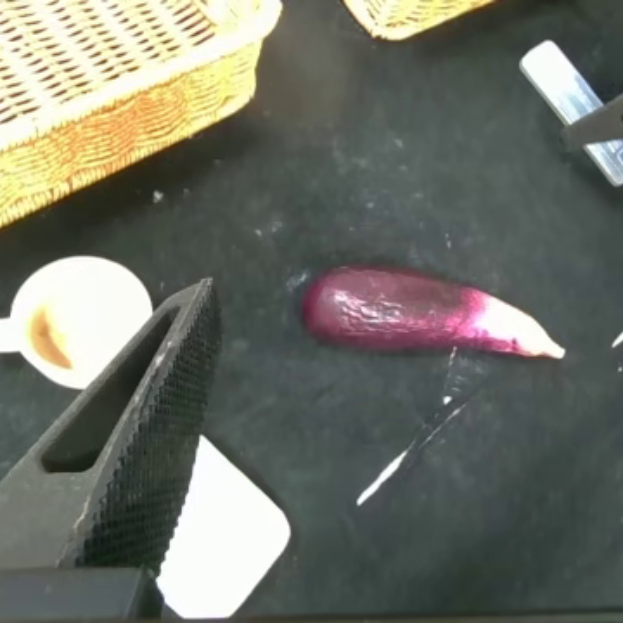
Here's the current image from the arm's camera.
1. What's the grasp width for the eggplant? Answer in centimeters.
approx. 3.9 centimeters
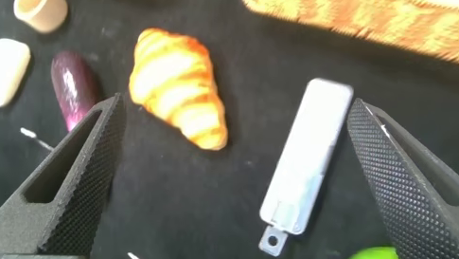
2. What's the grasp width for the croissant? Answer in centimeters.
approx. 7.6 centimeters
